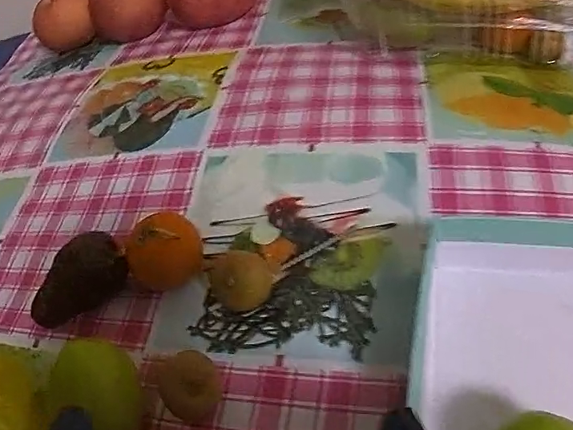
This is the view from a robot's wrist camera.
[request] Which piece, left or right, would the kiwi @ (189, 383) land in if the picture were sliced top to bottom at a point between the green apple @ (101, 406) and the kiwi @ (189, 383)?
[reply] right
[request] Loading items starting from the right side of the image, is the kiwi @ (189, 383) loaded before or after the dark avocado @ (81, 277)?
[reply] before
